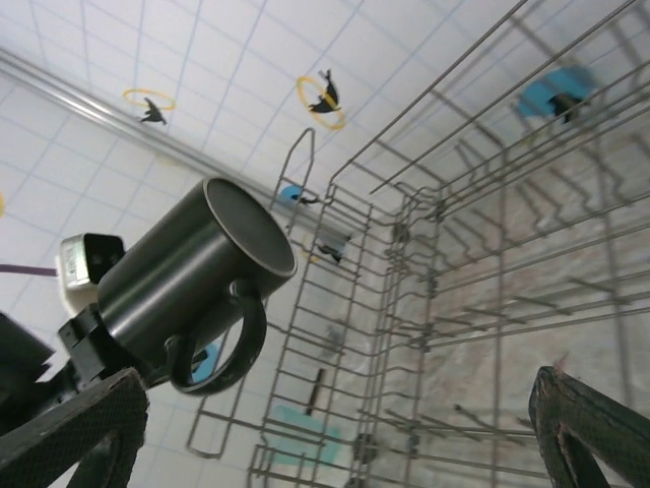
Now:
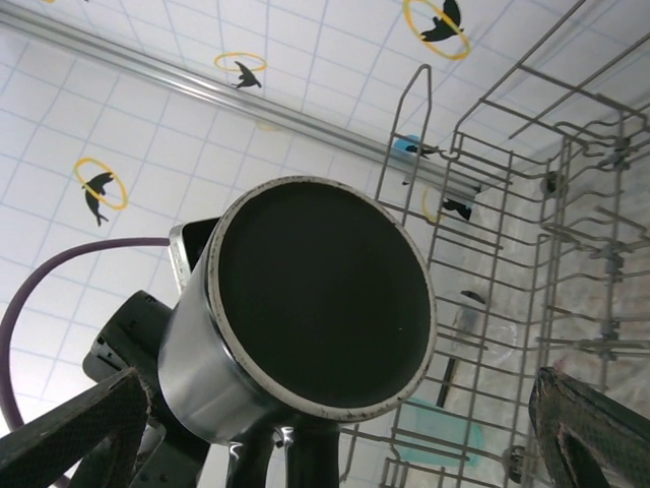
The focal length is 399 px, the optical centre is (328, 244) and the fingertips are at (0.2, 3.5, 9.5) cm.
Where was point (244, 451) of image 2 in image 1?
[178, 342]
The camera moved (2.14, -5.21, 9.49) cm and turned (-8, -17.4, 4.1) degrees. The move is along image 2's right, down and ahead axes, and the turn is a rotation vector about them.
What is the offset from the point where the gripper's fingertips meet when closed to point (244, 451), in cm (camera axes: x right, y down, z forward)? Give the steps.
Same point in image 1: (178, 342)
Lens distortion: small
Without the rotation = (178, 342) rotated by (8, 17.4, -4.1) degrees = (312, 286)
Shift in y = 286 - 451 = -165 px
Pixels from centre = 286 - 244 = 42 px
Depth = (focal length × move down - pixels from centre × move ahead) / shift = (399 × (-5.21) - 42 × 9.49) / (-165) = (-2078.79 - 398.58) / (-165) = -2477.37 / (-165) = 15.0 cm
Right of the camera = (x - centre x) × depth / focal length = (244 - 328) × 15.0 / 399 = -3.2 cm
Down from the camera = (y - centre y) × depth / focal length = (451 - 244) × 15.0 / 399 = 7.8 cm
Offset = (right, down, depth) - fingertips = (-3.2, 7.8, 15.0) - (0.2, 3.5, 9.5) = (-3.4, 4.3, 5.5) cm
Would closing now pinch that exact spot? no
